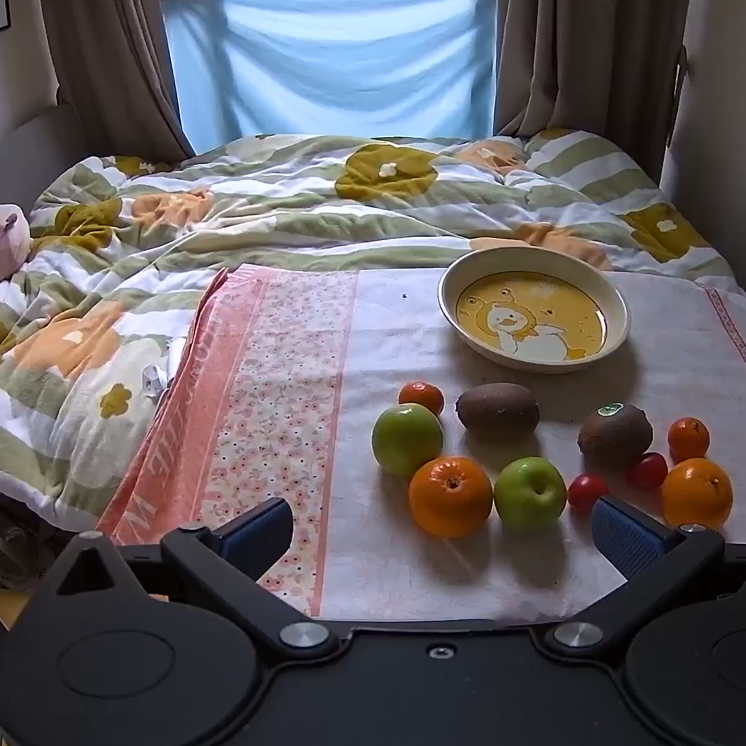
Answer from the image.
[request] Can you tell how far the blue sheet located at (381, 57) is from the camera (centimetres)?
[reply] It's 128.9 centimetres away.
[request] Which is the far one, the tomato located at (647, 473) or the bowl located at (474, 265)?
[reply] The bowl is more distant.
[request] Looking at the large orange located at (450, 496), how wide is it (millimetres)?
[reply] Something like 58 millimetres.
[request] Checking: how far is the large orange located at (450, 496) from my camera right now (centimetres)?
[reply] Close to 30.5 centimetres.
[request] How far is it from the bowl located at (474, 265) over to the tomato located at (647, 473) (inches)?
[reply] Straight line: 11.9 inches.
